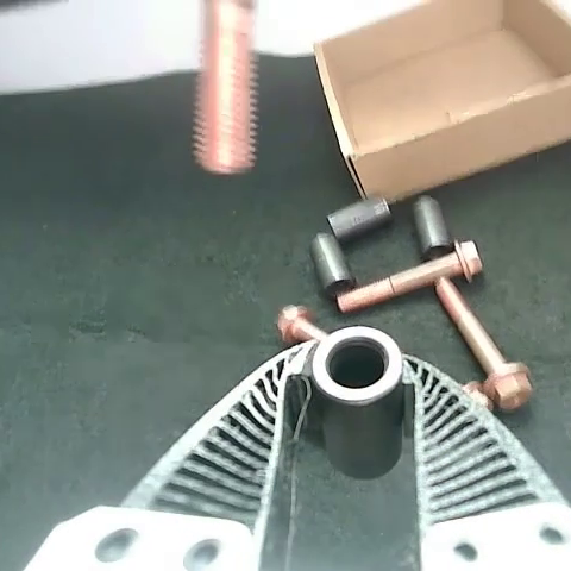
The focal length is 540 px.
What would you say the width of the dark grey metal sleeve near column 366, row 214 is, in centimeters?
1.8
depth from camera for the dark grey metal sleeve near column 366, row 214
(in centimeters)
31.1
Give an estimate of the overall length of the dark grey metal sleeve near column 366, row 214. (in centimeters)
3.6
